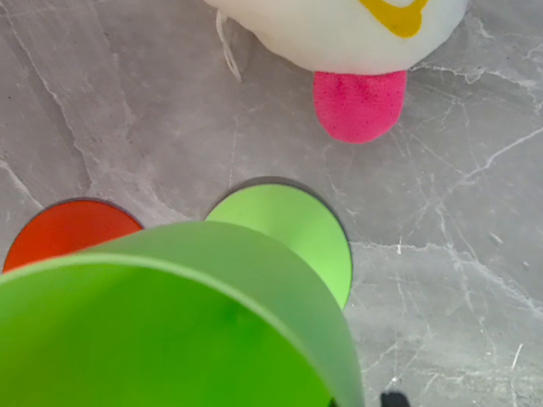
Q1. Please report the distance between the lens and pixel [410, 82]. (in cm) Roughly is fine. Answer in JSON.
A1. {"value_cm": 23}

Q2. When you look at this photo, can you tell me which of the two, pixel [313, 28] or pixel [326, 248], is positioned farther away from the camera that took it? Answer in JSON.
A2. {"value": "pixel [326, 248]"}

Q3. Could you estimate how far pixel [263, 97] is from the camera in cm? Roughly is fine. Answer in JSON.
A3. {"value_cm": 25}

Q4. Looking at this photo, would you say pixel [236, 32] is nearer to the camera than pixel [316, 55]? Answer in JSON.
A4. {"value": false}

Q5. I want to know how far pixel [500, 187] is from the camera. (in cm) Roughly is fine. Answer in JSON.
A5. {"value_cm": 23}

Q6. Find the distance between pixel [500, 187] and pixel [410, 82]. (in cm) Roughly is fine. Answer in JSON.
A6. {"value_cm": 6}

Q7. How much distance lies between pixel [326, 248] and pixel [263, 97], point to point in cm? Roughly is fine. Answer in JSON.
A7. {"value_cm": 7}

